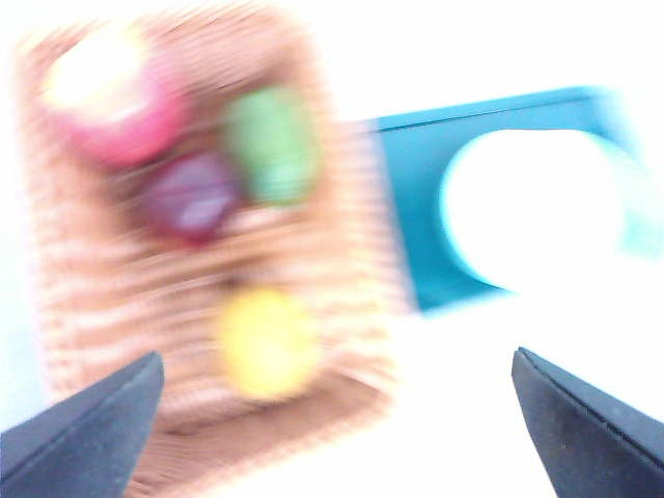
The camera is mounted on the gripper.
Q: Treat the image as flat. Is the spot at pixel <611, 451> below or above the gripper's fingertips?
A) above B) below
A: B)
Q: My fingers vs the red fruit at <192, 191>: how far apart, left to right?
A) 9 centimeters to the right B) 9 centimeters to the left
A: B)
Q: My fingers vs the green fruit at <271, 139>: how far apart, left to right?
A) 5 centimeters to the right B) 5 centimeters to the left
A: B)
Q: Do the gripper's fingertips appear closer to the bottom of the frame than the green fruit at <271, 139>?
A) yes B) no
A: A)
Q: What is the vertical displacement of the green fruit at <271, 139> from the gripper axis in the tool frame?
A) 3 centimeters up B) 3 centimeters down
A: A)
